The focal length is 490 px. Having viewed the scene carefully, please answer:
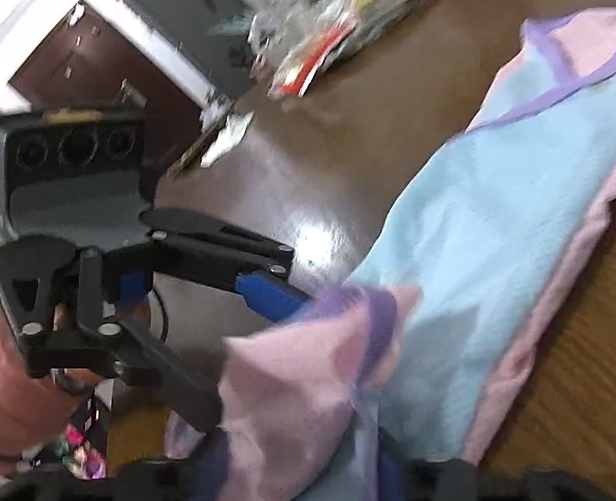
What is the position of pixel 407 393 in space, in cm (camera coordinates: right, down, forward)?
(3.4, 4.7, 15.7)

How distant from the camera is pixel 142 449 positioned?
0.942 ft

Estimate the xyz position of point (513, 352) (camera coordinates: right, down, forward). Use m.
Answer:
(0.067, 0.031, 0.145)

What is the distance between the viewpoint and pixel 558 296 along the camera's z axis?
0.503 ft

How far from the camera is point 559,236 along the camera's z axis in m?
0.16

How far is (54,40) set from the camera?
3.92m

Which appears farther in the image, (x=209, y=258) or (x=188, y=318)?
(x=188, y=318)

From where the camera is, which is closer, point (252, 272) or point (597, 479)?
point (597, 479)

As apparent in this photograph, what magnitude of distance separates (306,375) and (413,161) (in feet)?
0.66

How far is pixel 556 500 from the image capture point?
0.07 meters

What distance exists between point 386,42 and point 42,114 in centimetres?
43.2

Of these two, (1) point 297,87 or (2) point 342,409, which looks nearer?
(2) point 342,409

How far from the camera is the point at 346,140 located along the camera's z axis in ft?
1.32

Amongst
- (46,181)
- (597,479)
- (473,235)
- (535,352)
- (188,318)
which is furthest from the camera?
(188,318)

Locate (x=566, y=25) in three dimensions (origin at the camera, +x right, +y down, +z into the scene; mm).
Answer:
(176, -162, 277)

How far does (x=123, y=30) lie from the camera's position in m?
4.00

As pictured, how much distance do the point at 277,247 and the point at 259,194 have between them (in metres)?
0.24

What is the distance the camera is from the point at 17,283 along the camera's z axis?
0.551ft

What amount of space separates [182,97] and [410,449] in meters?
4.69

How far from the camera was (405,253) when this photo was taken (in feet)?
0.73

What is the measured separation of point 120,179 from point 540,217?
20.7 cm

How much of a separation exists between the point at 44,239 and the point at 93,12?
473.8cm

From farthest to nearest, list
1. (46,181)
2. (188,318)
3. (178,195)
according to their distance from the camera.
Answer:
(178,195), (188,318), (46,181)
